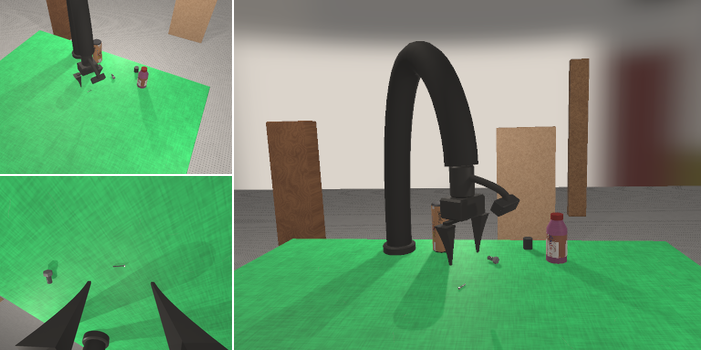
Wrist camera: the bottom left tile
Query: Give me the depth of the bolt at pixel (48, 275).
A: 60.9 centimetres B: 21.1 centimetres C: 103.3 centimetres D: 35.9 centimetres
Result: B
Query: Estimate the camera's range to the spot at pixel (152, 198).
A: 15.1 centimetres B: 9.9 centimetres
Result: A
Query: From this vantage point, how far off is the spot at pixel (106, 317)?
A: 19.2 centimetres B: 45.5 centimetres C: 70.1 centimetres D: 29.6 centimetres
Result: D
